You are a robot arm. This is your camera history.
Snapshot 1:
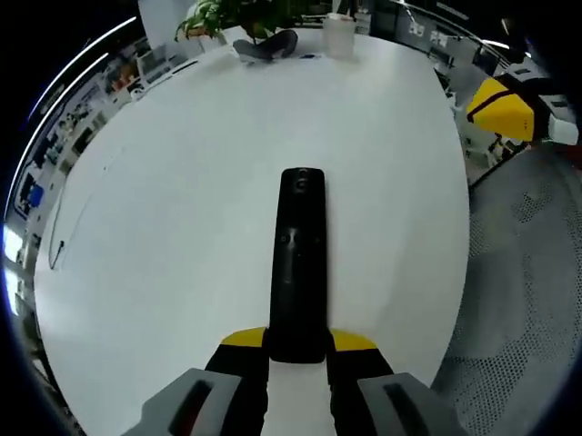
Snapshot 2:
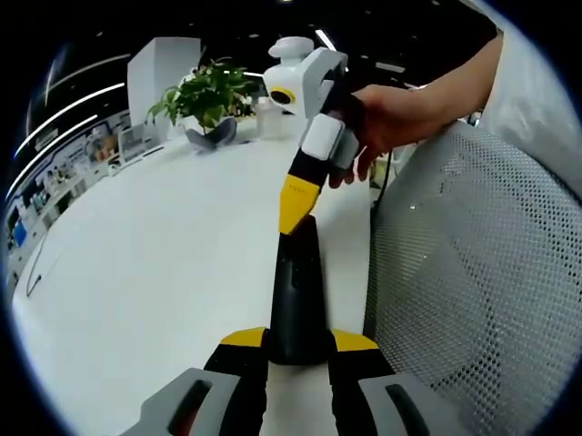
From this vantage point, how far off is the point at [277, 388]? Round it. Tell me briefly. The point at [277, 388] is at a depth of 9 centimeters.
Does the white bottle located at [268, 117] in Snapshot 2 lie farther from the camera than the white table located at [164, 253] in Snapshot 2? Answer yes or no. Yes
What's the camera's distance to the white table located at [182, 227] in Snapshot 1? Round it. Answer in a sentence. The camera is separated from the white table located at [182, 227] in Snapshot 1 by 16 centimeters.
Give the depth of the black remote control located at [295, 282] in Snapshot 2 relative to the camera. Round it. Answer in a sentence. The distance between the lens and the black remote control located at [295, 282] in Snapshot 2 is 14 centimeters.
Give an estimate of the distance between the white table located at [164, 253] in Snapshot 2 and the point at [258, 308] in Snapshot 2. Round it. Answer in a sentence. The Euclidean distance from the white table located at [164, 253] in Snapshot 2 to the point at [258, 308] in Snapshot 2 measures 14 centimeters.
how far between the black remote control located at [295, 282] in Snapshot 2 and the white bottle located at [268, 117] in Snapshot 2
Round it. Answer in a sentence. The black remote control located at [295, 282] in Snapshot 2 and the white bottle located at [268, 117] in Snapshot 2 are 54 centimeters apart.
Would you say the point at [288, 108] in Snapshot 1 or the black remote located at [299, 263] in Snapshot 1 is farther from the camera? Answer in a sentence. In terms of distance to the camera, between the point at [288, 108] in Snapshot 1 and the black remote located at [299, 263] in Snapshot 1 the larger belongs to the point at [288, 108] in Snapshot 1.
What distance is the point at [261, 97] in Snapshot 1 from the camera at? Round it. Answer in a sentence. The camera sees the point at [261, 97] in Snapshot 1 at a depth of 24 centimeters.
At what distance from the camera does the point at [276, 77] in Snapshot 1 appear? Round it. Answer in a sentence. The estimated depth of the point at [276, 77] in Snapshot 1 from the camera is 28 centimeters.
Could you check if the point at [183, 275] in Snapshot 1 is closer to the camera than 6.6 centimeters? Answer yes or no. No
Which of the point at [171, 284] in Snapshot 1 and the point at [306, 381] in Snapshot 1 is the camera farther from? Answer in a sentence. Between the point at [171, 284] in Snapshot 1 and the point at [306, 381] in Snapshot 1, the object deeper in the scene is the point at [171, 284] in Snapshot 1.
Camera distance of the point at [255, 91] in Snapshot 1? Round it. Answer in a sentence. Judging by eye, the point at [255, 91] in Snapshot 1 is 26 centimeters from the camera.
